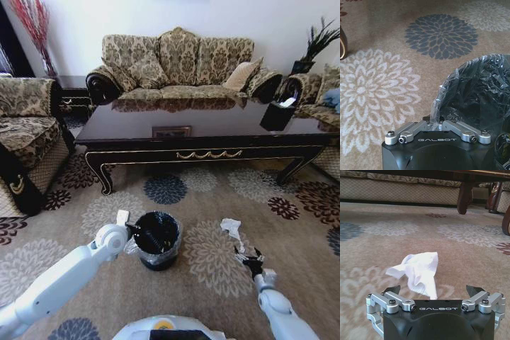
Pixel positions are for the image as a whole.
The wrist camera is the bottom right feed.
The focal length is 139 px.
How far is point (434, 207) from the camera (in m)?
1.724
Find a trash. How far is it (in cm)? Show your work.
Location: (416, 271)
Endpoints: (386, 274), (434, 275)
Size in pixels = sqrt((434 - 386)**2 + (275 - 274)**2) = 48 px
Actual size ~ 12.1 cm
Depth = focal length * actual size / size in pixels = 139 * 12.1 / 48 = 35.0 cm
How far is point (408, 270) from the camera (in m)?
0.337
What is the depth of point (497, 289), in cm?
36.0
